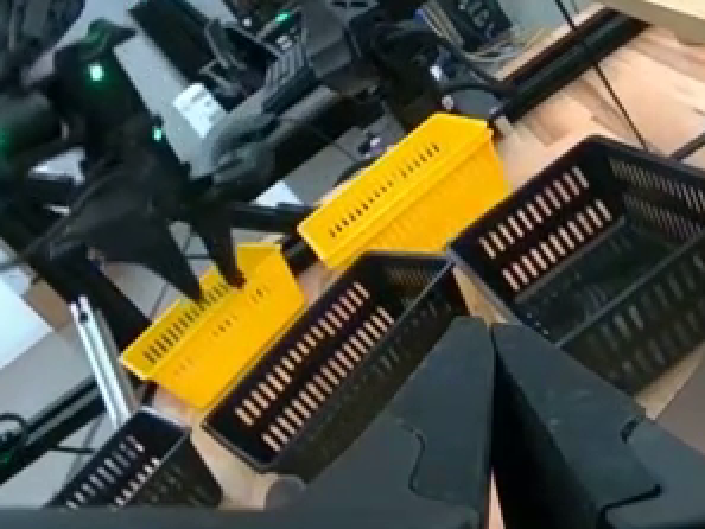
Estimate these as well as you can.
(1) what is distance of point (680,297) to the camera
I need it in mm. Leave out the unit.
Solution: 324
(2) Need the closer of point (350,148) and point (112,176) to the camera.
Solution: point (112,176)
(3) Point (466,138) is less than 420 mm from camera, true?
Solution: no
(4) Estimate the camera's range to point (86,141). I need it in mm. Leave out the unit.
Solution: 554
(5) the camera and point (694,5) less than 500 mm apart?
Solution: yes
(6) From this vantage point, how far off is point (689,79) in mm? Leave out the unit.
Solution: 546
